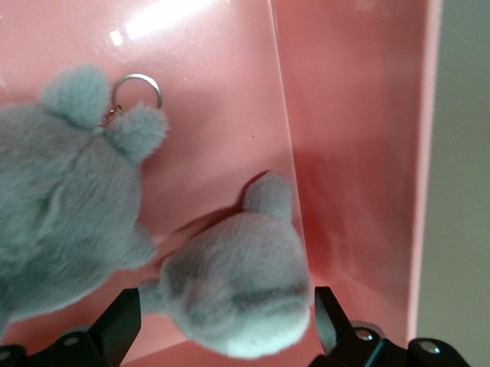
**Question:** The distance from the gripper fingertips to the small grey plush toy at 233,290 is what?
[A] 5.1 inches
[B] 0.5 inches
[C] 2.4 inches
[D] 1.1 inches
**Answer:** D

